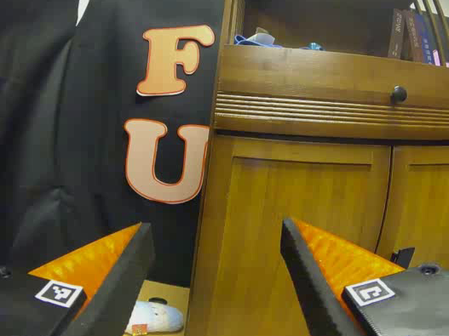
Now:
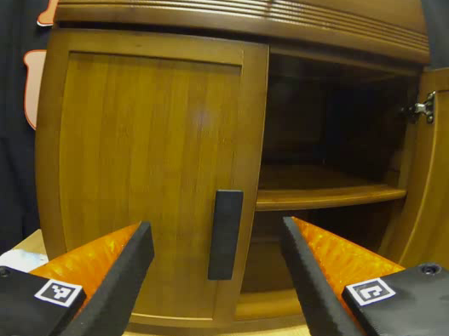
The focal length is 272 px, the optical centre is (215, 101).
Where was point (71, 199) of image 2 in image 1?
[226, 272]
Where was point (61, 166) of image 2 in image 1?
[222, 248]
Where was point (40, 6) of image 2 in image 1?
[137, 74]
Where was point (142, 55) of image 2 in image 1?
[298, 161]
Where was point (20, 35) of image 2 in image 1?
[117, 100]
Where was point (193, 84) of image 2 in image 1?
[336, 182]
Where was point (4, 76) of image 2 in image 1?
[101, 138]
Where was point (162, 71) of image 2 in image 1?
[313, 173]
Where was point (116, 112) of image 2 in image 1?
[275, 206]
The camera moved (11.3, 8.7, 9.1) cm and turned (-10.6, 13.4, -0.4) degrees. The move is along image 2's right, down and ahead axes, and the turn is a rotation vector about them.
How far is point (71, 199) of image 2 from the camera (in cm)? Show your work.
Same point in image 1: (226, 272)
Lens distortion: too large to triangulate
Depth by eye: about 29.0 cm
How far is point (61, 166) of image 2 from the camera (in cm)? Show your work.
Same point in image 1: (222, 248)
Lens distortion: too large to triangulate
Depth by eye: about 29.1 cm
